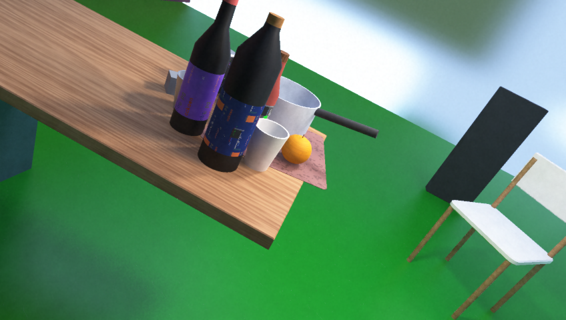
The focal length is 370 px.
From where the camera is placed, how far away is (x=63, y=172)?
64.54 inches

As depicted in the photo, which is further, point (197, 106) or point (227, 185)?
point (197, 106)

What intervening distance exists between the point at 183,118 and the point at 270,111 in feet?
0.64

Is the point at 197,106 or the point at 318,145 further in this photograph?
the point at 318,145

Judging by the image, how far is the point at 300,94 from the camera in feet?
3.58

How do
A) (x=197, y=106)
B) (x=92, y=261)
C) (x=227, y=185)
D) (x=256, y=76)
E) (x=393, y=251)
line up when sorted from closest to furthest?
(x=256, y=76)
(x=227, y=185)
(x=197, y=106)
(x=92, y=261)
(x=393, y=251)

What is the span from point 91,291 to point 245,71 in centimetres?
101.2

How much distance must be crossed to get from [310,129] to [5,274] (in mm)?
1056

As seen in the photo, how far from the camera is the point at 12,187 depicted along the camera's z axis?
1.46m

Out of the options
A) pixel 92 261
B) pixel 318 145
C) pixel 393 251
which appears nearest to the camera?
pixel 318 145

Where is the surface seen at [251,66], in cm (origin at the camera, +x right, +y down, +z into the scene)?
(-5.4, -16.2, 64.5)

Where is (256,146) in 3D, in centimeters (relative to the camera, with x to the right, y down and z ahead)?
(-5.5, -2.8, 77.7)

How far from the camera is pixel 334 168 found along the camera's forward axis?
2872 mm

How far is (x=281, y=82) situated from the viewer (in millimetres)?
1089

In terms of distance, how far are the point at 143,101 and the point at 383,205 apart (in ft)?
7.10

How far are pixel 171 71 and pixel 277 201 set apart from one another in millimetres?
461

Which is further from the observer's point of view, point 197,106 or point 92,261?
point 92,261

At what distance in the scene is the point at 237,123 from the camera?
2.285 ft

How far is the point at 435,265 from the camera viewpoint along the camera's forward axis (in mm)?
2304

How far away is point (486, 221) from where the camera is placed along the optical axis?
1.98 m

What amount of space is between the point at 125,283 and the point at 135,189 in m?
0.54

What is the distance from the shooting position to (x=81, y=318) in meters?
1.16

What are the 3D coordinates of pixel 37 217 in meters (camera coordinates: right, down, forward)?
(-0.917, 0.213, 1.392)
